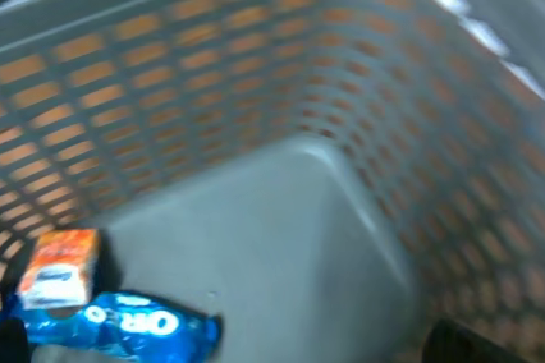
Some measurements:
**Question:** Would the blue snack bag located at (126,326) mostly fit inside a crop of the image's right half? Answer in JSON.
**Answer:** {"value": "no"}

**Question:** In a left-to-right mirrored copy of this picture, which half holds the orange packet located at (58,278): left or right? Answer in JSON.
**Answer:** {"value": "right"}

